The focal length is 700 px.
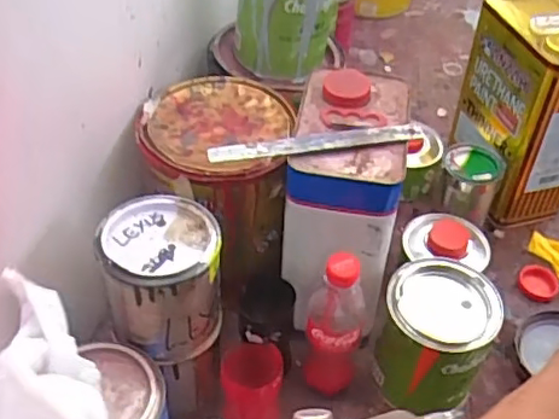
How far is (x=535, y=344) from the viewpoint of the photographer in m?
0.732

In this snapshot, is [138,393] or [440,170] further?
[440,170]

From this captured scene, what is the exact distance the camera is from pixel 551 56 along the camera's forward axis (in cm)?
75.9

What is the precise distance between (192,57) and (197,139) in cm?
19.4

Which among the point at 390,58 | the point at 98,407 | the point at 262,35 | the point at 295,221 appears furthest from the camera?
the point at 390,58

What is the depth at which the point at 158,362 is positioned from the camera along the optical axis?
62.7 centimetres

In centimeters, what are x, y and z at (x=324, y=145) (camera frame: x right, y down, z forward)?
(4.1, -5.8, 63.4)

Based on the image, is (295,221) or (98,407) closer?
(98,407)

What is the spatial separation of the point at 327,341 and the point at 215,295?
113mm

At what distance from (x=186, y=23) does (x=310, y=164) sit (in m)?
0.314

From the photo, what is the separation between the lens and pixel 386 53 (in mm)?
1209

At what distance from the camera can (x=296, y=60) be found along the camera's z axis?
827mm

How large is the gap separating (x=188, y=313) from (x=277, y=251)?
183 mm

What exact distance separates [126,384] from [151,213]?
0.147m

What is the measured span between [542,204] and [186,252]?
1.703 feet

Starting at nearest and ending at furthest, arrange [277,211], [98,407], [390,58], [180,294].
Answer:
1. [98,407]
2. [180,294]
3. [277,211]
4. [390,58]

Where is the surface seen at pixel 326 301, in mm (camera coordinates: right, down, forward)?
(45, 88, 670)

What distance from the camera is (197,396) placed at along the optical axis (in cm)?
69.4

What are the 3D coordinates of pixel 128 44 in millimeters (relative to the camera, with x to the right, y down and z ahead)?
(-156, -171, 730)

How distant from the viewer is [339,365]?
745 millimetres

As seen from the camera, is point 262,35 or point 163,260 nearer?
point 163,260

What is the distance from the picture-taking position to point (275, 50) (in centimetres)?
81.5

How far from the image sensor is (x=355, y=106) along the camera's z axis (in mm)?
669
